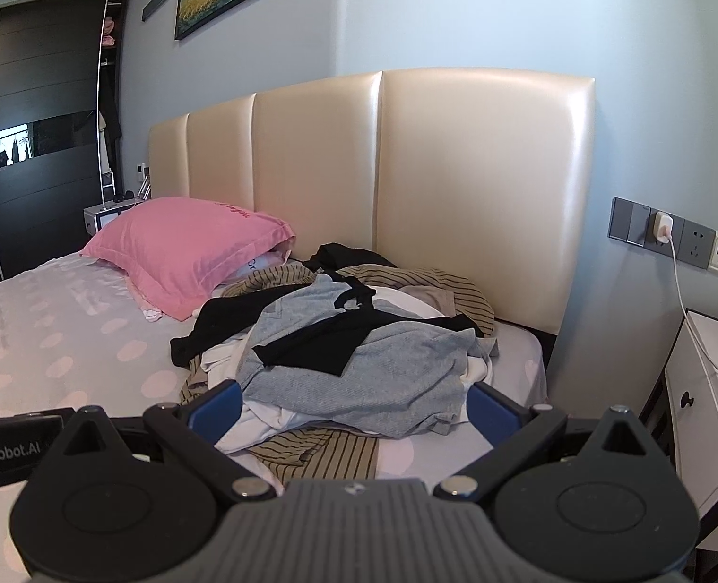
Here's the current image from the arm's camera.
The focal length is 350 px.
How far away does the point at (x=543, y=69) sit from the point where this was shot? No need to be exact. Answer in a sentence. By my estimate, the point at (x=543, y=69) is 22 in from the camera.
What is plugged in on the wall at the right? It is a white charger with a cable.
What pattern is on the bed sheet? The bed sheet has a pattern of pale pink dots.
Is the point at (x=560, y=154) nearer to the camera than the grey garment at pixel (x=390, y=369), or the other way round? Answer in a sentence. Measured from the camera, the closer of the grey garment at pixel (x=390, y=369) and the point at (x=560, y=154) is the grey garment at pixel (x=390, y=369).
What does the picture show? A robot gripper faces a bed with a cream padded headboard, a pink pillow and a pile of rumpled clothes.
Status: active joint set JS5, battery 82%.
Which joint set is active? The active joint set is JS5.
